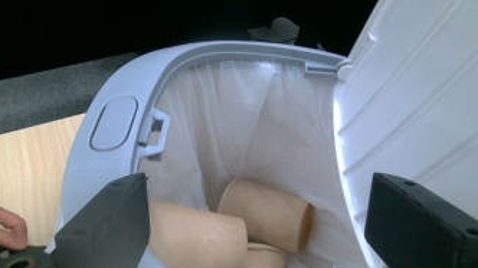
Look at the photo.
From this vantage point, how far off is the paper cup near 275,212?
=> The paper cup near 275,212 appears at a camera distance of 30.1 centimeters.
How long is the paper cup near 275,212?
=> From one end to the other, the paper cup near 275,212 is roughly 9.3 centimeters.
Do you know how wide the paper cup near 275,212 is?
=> Edge to edge, the paper cup near 275,212 spans 5.5 centimeters.
